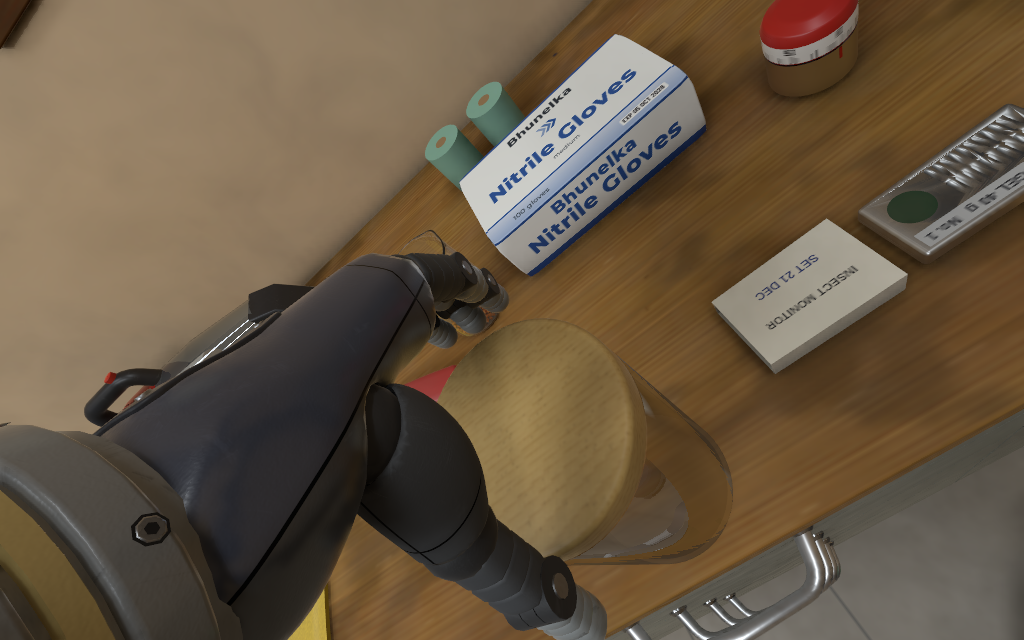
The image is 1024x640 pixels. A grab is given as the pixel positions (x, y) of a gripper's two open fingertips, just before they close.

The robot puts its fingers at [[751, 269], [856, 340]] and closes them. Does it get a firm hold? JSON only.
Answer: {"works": true}

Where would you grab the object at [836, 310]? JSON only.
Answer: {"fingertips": [[759, 262], [852, 344]]}

